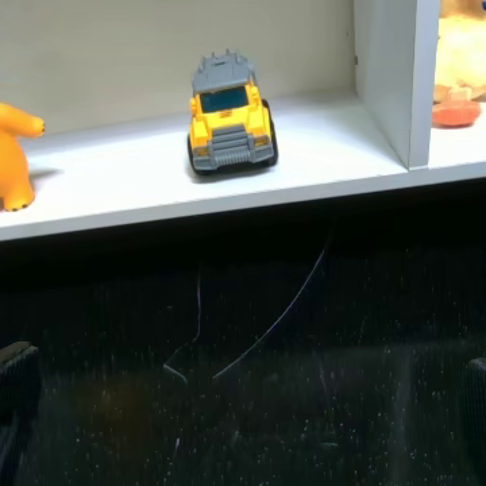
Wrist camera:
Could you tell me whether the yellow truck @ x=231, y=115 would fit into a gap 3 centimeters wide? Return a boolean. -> False
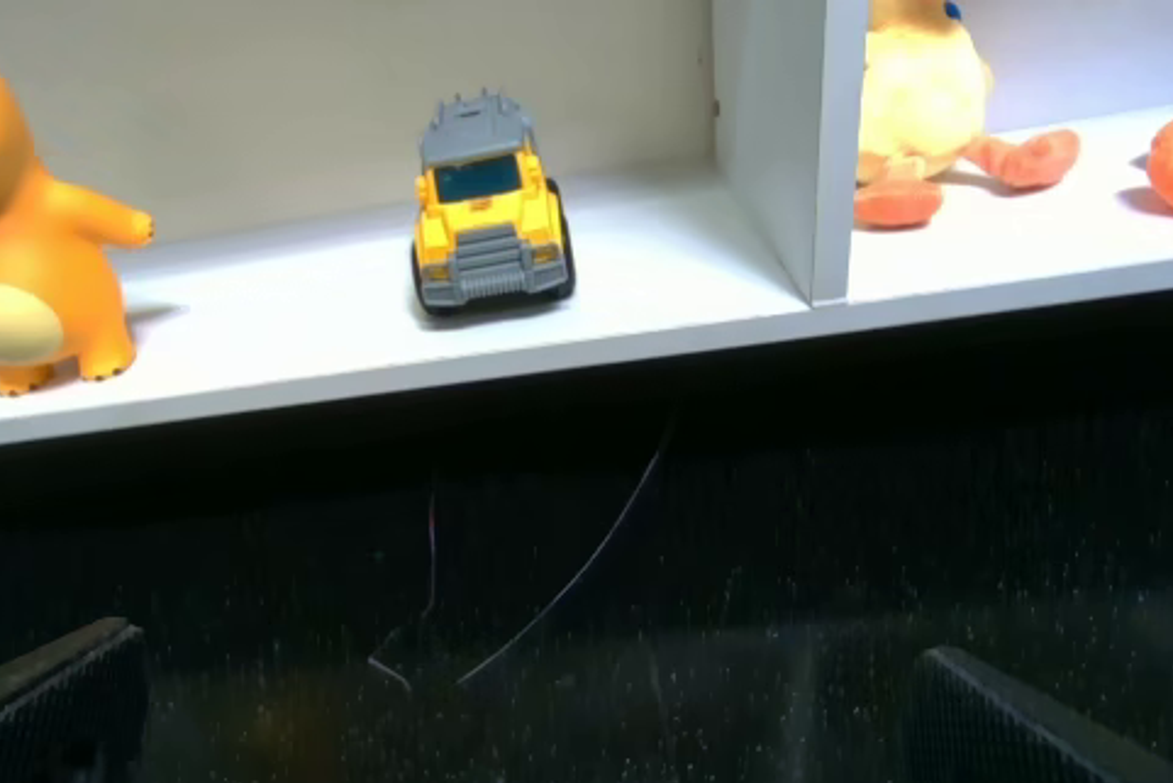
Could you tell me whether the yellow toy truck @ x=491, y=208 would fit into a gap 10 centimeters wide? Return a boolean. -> True
